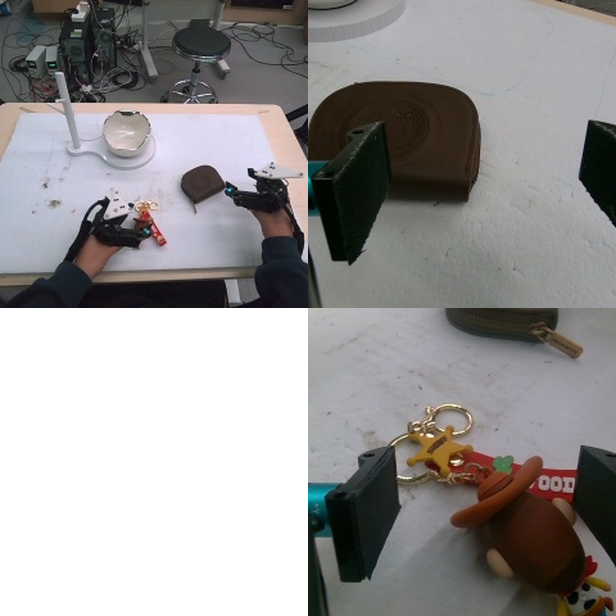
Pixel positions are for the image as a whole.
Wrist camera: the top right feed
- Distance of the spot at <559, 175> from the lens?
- About 0.192 meters.
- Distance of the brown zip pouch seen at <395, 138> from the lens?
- About 0.171 meters.
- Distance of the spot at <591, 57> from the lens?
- About 0.279 meters.
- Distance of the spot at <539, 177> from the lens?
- About 0.190 meters.
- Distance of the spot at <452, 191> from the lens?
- About 0.160 meters.
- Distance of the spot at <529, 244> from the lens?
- About 0.161 meters.
